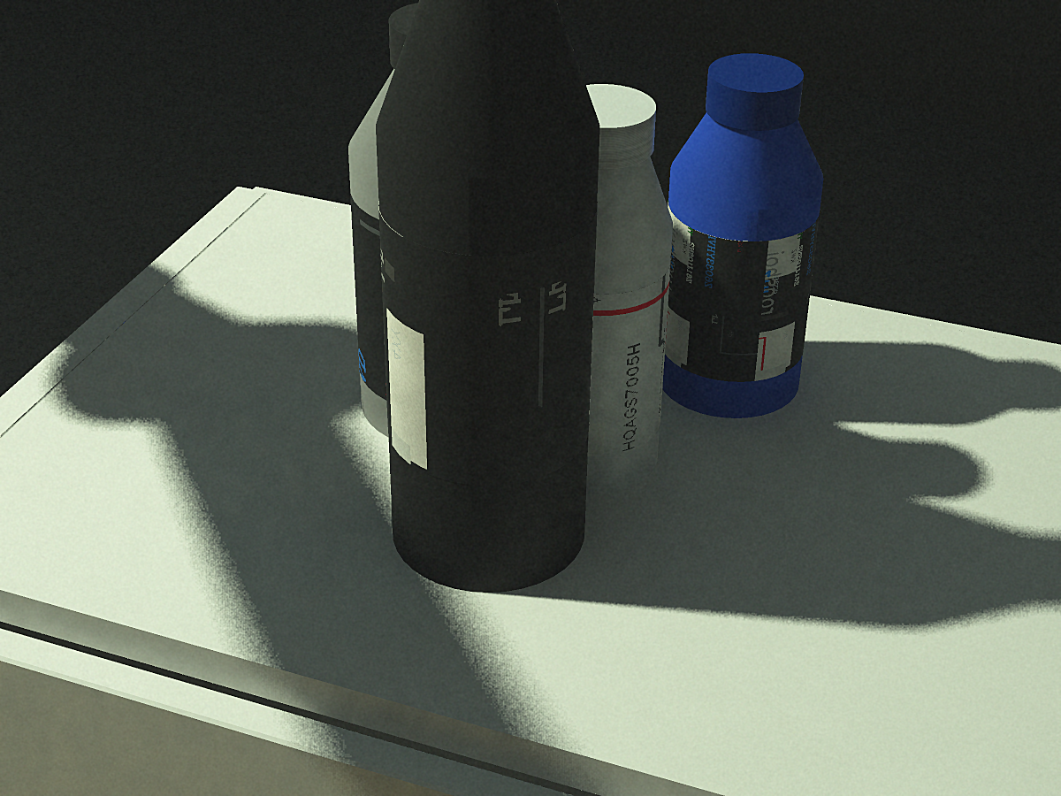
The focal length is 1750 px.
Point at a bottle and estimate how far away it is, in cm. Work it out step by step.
Position in the image: (742, 243)
Opposite edges: (729, 418), (755, 54)
Apparent size = sqrt((755 - 729)^2 + (418 - 54)^2) = 365 px
Actual size: about 12.2 cm
Depth = focal length * actual size / apparent size = 1750 * 12.2 / 365 = 58.5 cm
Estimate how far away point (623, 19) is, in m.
3.716
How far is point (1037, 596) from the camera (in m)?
0.522
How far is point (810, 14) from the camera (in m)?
3.453
